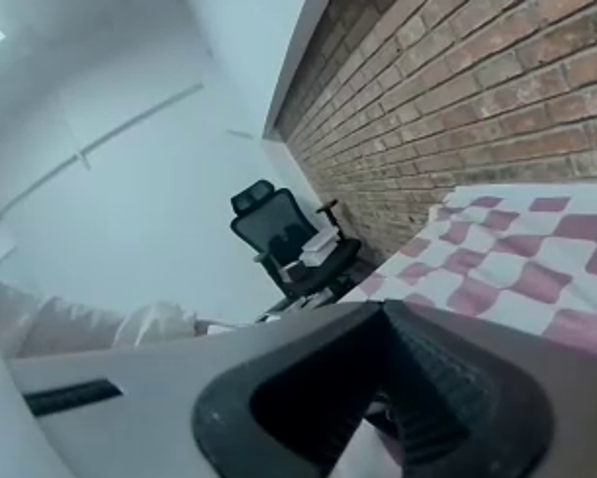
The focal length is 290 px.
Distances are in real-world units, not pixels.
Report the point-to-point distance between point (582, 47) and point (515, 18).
12.9cm
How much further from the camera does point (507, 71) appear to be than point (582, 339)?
16.5cm
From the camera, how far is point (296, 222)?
232.8cm
